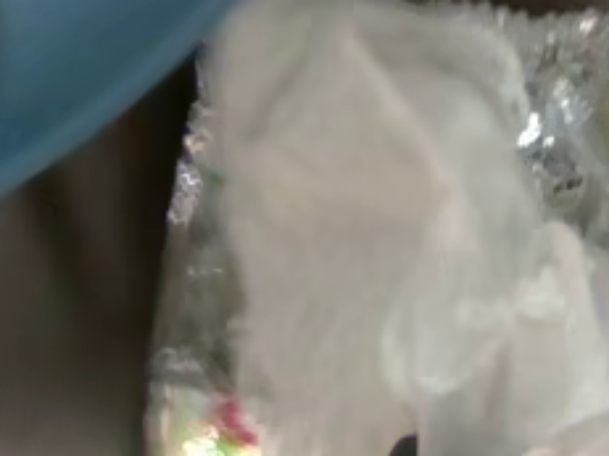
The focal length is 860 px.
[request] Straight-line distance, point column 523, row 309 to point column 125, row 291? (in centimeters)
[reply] 7.4 cm
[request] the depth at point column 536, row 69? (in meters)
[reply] 0.097 m
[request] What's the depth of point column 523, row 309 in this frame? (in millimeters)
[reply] 84 mm
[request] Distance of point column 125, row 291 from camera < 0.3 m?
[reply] yes
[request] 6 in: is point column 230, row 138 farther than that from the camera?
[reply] no
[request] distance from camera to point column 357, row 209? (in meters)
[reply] 0.099 m
